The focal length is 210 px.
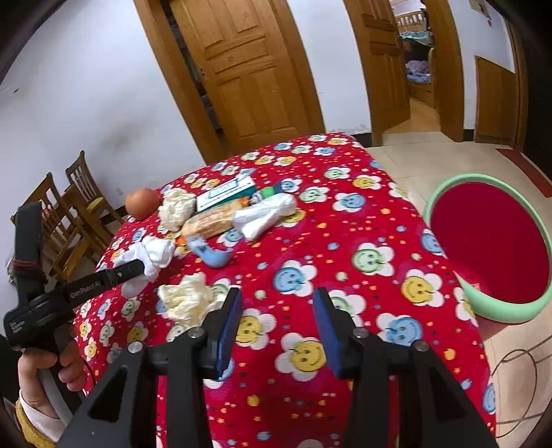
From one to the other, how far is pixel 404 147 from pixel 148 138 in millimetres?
2083

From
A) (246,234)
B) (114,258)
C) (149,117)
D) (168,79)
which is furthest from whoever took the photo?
(149,117)

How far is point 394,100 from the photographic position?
1460 millimetres

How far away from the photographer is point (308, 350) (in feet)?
0.46

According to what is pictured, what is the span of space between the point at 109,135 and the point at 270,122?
1490 mm

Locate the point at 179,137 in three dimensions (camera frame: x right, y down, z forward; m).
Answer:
(-0.768, -0.808, 1.405)

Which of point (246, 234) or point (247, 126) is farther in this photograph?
point (247, 126)

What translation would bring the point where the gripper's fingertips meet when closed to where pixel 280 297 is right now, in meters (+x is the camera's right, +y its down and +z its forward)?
(0.002, 0.014, 0.050)

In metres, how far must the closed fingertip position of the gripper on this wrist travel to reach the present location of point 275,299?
0.05

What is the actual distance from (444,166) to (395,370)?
1.60 meters

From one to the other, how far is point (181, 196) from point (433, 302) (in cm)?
34.1

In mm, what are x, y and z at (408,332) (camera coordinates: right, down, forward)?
(97, 68, 122)

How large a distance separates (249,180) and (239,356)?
23.4 centimetres

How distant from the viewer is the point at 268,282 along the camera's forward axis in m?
0.19

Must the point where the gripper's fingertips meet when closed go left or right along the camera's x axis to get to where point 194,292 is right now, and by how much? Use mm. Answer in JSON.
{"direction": "left", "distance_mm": 64}

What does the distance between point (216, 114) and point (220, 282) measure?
188.9 centimetres

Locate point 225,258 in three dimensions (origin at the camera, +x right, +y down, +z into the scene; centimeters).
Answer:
(-5.2, 1.9, 21.2)

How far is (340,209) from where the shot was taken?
0.764 ft

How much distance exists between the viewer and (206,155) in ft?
5.11

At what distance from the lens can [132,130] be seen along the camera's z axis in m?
1.30

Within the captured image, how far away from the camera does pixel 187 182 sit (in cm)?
43.6

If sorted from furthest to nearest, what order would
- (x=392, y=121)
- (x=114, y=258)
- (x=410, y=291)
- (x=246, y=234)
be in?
(x=392, y=121) → (x=114, y=258) → (x=246, y=234) → (x=410, y=291)

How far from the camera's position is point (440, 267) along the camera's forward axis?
0.481 feet

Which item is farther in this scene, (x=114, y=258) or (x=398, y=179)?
(x=398, y=179)

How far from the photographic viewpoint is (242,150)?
6.057 feet

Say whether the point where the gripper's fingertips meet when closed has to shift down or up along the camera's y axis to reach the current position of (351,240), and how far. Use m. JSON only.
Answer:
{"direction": "up", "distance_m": 0.036}

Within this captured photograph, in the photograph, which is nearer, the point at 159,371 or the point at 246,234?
the point at 159,371
